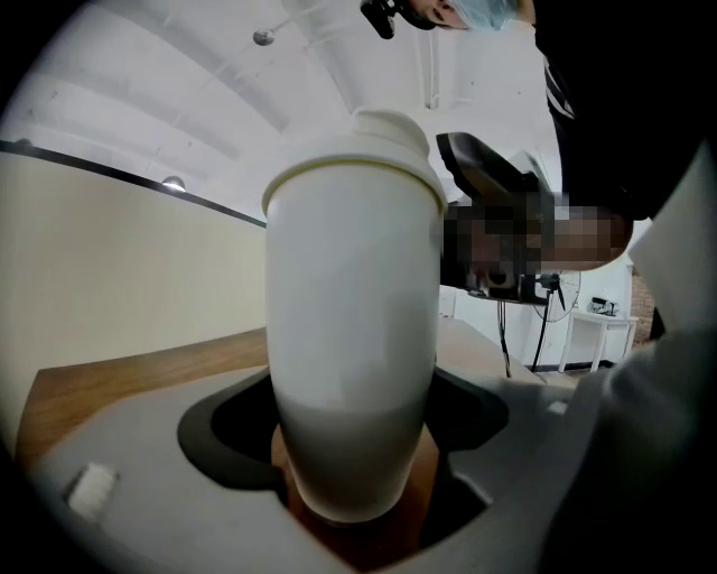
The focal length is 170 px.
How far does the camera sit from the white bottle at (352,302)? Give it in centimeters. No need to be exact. I'd say 5 cm.
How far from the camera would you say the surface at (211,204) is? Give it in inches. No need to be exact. It's 10 in away.
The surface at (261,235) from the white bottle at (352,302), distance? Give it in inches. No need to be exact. Straight line: 17 in.
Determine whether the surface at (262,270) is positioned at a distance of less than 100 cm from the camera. Yes.
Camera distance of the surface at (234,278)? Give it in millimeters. It's about 325 mm away.
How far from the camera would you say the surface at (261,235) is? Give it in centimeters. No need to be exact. Somewhere near 39 cm.
